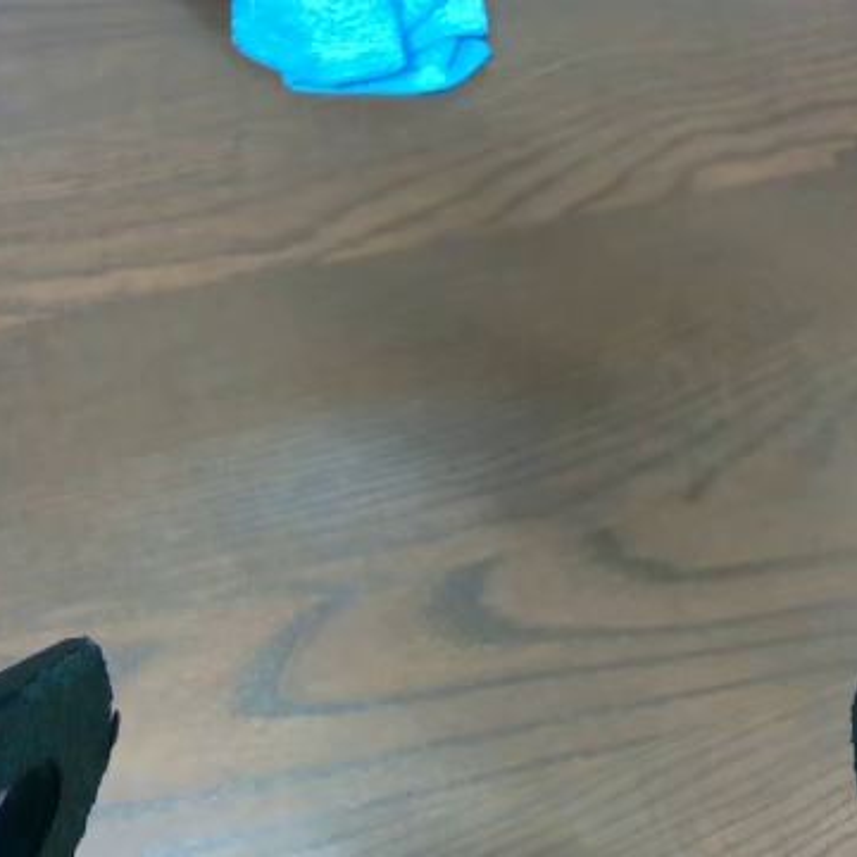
- Am I, at my fingertips, closer than 90 centimeters to the blue cloth at (x=348, y=46)? True or false?
- true
